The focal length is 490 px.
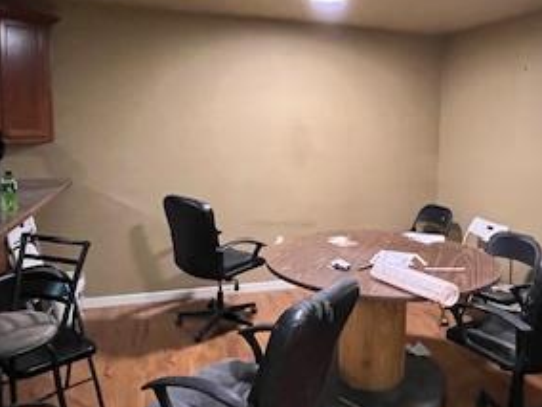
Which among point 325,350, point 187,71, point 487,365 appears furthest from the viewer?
point 187,71

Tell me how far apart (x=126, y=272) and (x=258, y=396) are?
2829mm

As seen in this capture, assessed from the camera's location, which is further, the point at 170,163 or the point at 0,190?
the point at 170,163

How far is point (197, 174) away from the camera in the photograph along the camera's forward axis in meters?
4.07

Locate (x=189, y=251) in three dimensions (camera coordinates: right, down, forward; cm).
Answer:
(-51, 29, 337)

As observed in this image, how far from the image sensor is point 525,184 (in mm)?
3381

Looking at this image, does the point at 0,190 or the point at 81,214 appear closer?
the point at 0,190

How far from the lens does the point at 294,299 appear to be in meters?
4.17

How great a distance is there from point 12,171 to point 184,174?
3.94ft

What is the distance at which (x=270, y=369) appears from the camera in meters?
1.44

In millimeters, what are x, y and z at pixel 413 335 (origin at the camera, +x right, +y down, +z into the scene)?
(1020, 907, 3410)

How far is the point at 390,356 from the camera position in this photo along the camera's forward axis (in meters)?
2.57

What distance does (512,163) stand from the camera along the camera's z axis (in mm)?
3501

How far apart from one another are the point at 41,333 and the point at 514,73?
132 inches

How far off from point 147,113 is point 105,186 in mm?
642

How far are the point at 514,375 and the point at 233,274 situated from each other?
1.86 metres

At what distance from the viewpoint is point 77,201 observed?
394 centimetres

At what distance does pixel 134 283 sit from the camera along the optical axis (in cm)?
412

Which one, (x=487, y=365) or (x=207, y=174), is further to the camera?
(x=207, y=174)

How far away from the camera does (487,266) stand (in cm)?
254

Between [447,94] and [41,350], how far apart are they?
369cm

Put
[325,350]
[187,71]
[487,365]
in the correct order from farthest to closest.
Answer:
1. [187,71]
2. [487,365]
3. [325,350]

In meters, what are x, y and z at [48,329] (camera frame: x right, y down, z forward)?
(-0.83, 0.47, 2.04)
